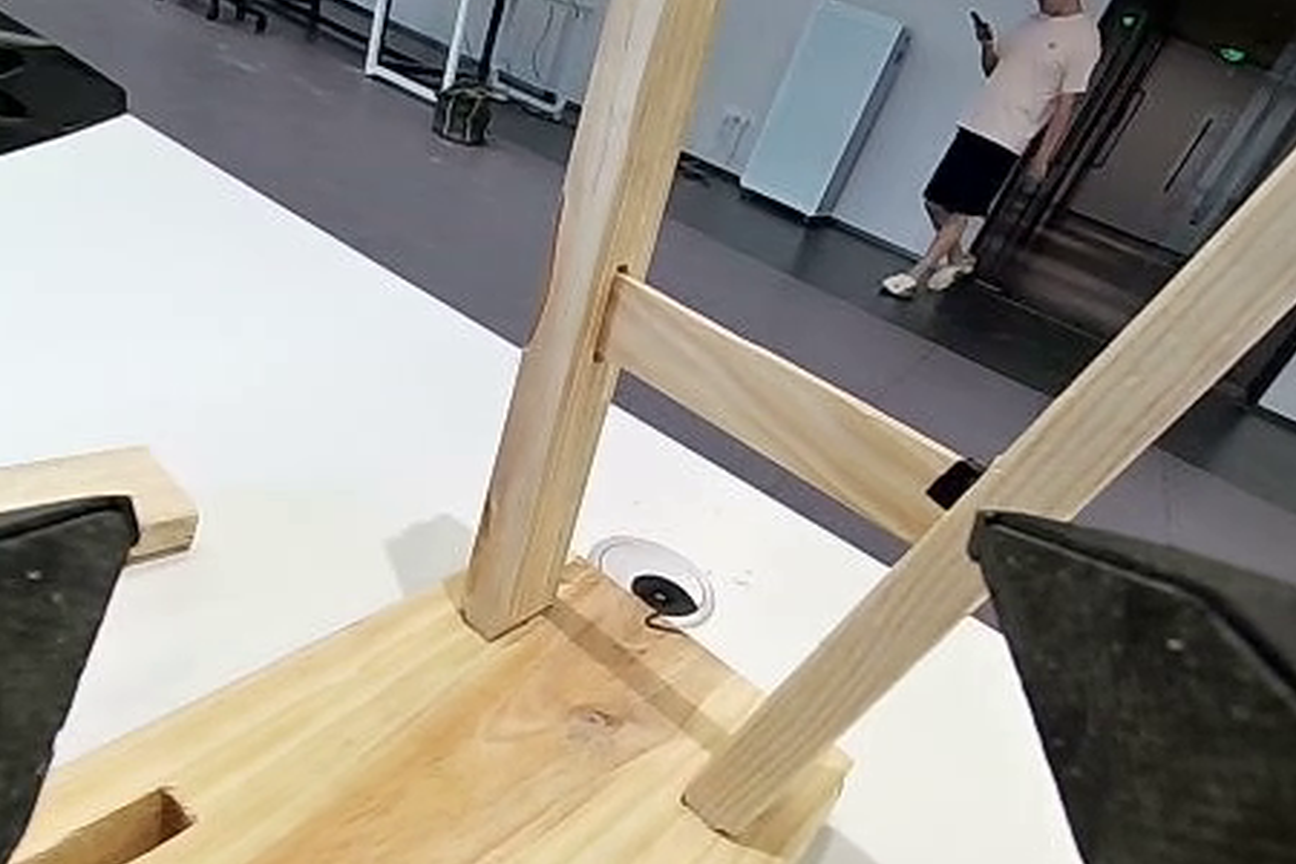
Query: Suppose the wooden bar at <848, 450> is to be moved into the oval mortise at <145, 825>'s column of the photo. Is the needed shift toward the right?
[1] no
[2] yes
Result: 1
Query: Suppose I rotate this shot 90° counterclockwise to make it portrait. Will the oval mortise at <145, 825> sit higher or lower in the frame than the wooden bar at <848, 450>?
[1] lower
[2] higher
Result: 1
